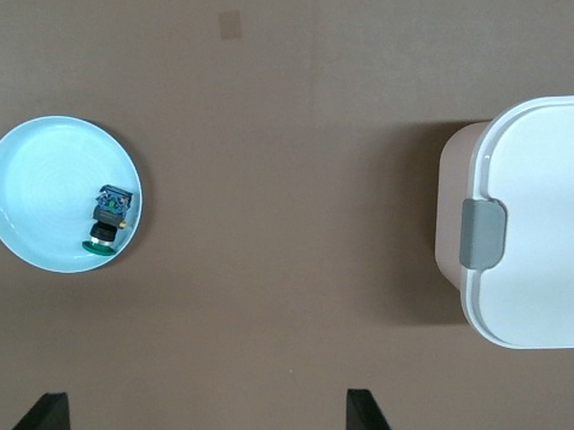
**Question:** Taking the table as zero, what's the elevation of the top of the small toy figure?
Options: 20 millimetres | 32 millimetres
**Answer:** 32 millimetres

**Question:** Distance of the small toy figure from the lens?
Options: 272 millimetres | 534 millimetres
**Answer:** 534 millimetres

